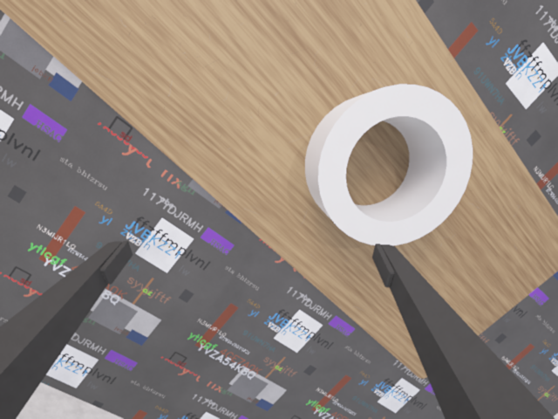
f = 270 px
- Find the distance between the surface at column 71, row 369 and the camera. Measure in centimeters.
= 26.7
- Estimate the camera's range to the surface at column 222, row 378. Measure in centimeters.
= 28.9
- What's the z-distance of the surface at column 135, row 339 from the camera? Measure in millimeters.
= 265
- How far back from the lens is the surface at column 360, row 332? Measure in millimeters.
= 292
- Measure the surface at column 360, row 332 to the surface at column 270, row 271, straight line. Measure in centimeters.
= 12.4
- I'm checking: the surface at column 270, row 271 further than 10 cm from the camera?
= Yes.
